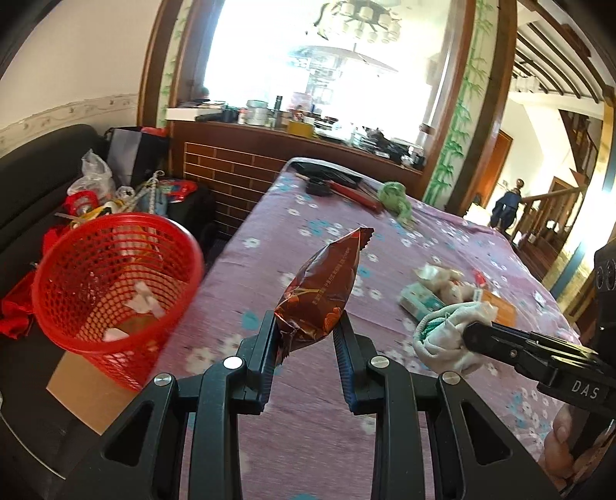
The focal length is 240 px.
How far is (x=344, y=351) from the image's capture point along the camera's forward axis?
0.09 meters

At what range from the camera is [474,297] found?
305mm

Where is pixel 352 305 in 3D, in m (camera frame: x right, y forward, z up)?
(0.054, 0.274, -0.059)

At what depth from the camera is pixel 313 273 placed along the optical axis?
0.365ft

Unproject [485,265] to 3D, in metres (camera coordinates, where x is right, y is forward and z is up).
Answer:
(0.469, 0.492, -0.024)

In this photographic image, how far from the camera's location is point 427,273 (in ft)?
1.07

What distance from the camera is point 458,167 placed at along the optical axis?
94.8 cm

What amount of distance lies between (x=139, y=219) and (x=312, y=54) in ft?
3.43

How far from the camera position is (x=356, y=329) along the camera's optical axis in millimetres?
245

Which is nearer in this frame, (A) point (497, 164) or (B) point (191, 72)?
(B) point (191, 72)

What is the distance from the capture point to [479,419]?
4.4 centimetres

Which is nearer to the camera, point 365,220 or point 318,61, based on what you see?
point 365,220

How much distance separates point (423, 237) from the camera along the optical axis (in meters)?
0.50

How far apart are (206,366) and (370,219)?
1.431 ft

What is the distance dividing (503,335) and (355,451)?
0.14 metres

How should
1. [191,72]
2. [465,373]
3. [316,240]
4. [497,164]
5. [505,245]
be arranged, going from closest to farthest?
[465,373] → [316,240] → [505,245] → [191,72] → [497,164]

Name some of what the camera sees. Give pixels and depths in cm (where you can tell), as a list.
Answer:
- sofa (31,181)
- knotted bag (397,198): 56.8 cm
- cardboard box (83,385)
- basket (116,296)

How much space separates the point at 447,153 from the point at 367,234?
1.15 metres
